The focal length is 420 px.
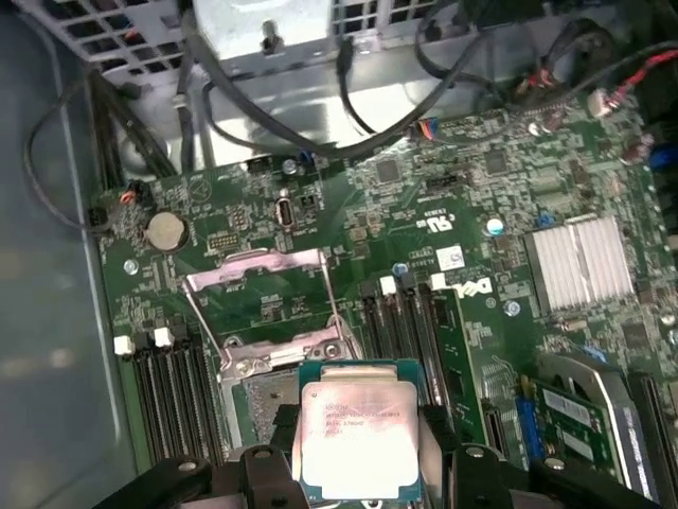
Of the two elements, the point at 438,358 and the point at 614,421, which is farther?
the point at 438,358

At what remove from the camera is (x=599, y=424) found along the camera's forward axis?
0.153 metres

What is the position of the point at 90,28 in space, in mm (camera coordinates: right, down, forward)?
(-114, -107, 192)

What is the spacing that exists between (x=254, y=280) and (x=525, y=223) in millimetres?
148

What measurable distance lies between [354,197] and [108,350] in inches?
5.97

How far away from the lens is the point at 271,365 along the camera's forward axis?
0.216 metres

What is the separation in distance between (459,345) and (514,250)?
65 millimetres

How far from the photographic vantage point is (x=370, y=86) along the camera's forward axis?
0.244 m

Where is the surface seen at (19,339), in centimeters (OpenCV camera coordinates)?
(-12.4, 3.2, 16.3)

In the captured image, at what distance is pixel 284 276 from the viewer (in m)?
0.224

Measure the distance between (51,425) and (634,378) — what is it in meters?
0.274

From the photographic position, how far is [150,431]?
21.7 centimetres

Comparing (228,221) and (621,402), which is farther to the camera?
(228,221)

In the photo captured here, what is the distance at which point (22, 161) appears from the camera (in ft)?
0.608

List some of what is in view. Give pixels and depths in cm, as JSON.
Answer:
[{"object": "cpu cover", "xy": [238, 269], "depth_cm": 22.4}, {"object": "finned heatsink", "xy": [580, 265], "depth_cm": 21.2}]

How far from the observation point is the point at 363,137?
24.0cm

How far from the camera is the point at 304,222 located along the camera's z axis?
0.741 feet

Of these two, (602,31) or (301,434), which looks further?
(602,31)
